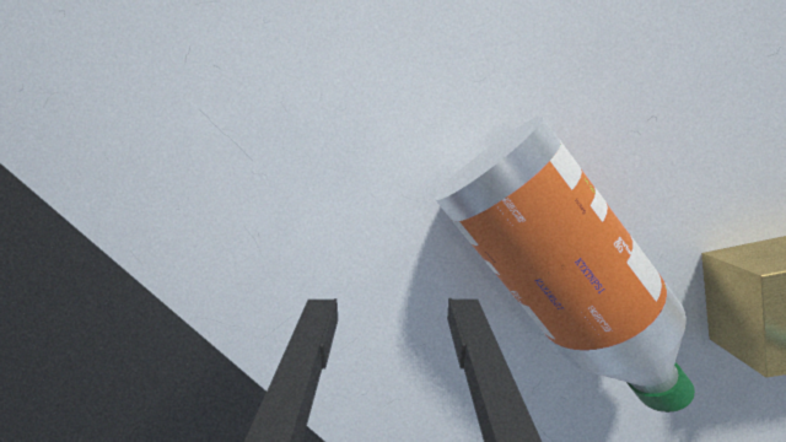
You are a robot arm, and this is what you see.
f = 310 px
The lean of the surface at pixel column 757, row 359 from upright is 0°.
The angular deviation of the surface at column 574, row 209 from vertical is 66°.
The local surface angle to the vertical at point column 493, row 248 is 41°.
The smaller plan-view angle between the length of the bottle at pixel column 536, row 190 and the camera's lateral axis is 50°.
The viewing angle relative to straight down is 15°.
